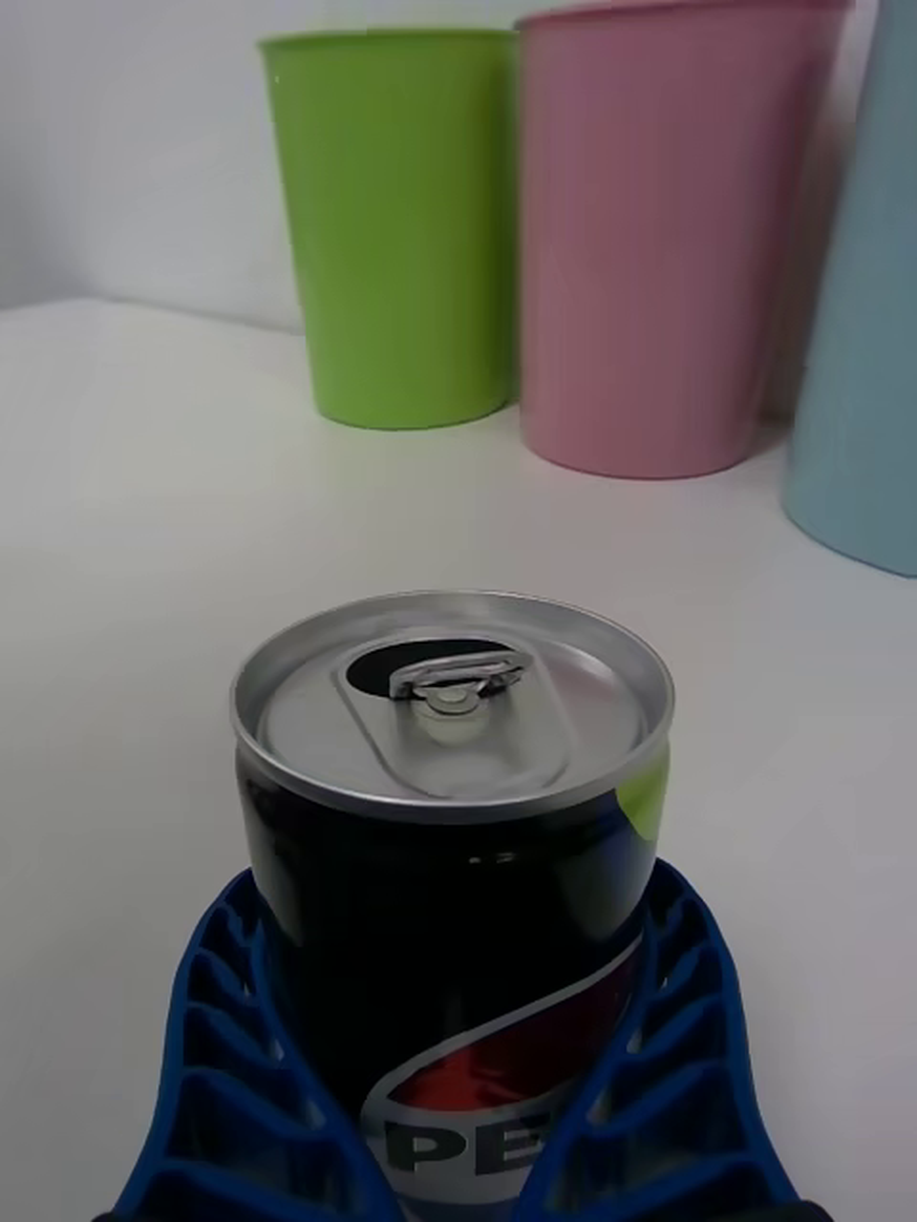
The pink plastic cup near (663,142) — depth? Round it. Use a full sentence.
Seen from the camera, the pink plastic cup near (663,142) lies at a depth of 13 inches.
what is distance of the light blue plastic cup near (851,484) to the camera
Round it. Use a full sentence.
The light blue plastic cup near (851,484) has a depth from the camera of 13 inches.
